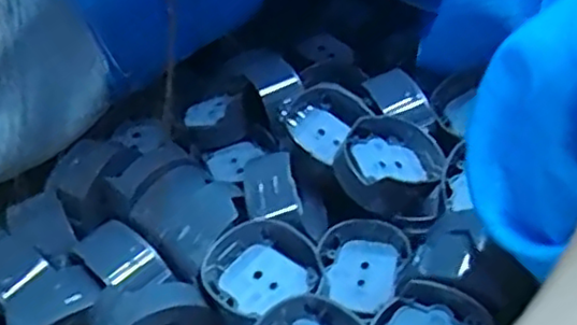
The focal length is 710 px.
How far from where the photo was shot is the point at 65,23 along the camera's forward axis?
7.35 inches

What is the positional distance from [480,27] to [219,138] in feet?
0.277

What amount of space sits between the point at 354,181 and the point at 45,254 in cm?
7.8

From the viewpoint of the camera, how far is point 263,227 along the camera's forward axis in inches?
6.92

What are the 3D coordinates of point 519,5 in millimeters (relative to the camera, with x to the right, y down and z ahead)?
(61, -41, 182)

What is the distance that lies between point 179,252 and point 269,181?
0.028m

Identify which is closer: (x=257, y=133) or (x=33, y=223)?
(x=33, y=223)

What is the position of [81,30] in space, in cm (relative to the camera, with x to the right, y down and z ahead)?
(-5.3, -3.4, 19.2)

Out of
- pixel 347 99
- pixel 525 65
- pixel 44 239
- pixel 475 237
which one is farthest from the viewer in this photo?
pixel 347 99

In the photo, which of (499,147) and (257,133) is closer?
(499,147)

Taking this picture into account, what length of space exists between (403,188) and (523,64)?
0.076m

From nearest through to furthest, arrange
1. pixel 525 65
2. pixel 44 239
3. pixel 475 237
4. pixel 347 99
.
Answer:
pixel 525 65 < pixel 475 237 < pixel 44 239 < pixel 347 99

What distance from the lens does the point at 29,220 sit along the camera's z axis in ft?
0.609

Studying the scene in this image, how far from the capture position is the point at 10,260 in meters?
0.178

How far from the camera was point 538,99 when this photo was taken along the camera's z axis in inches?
4.17

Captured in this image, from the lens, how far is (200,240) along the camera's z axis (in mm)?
179

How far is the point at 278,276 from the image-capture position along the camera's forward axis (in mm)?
169

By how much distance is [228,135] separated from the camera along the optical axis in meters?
0.221

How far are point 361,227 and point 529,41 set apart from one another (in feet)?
0.294

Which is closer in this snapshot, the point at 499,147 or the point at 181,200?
the point at 499,147

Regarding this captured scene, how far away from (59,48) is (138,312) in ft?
0.253

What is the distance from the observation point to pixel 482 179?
0.122m

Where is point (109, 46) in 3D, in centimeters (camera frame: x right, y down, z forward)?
(-4.9, -3.2, 20.3)
